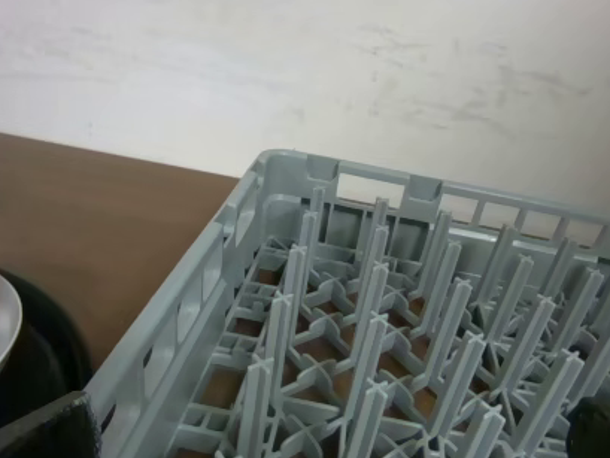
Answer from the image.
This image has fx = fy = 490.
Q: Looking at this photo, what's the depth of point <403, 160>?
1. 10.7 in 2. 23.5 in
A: 2
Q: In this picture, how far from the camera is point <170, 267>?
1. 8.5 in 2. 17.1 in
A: 2
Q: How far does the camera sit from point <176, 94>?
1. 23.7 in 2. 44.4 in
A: 1
